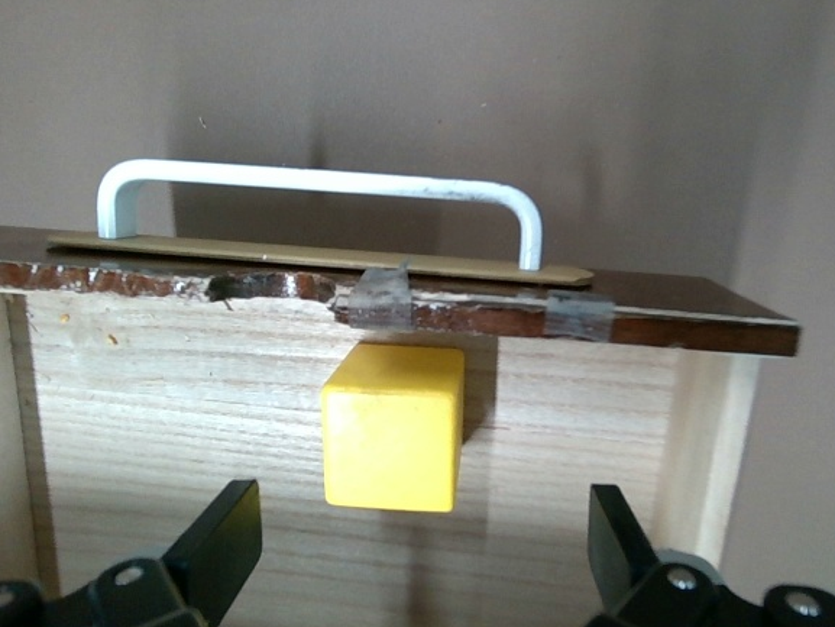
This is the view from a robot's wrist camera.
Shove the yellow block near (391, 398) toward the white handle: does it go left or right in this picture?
Left.
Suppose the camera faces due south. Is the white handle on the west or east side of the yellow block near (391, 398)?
East.
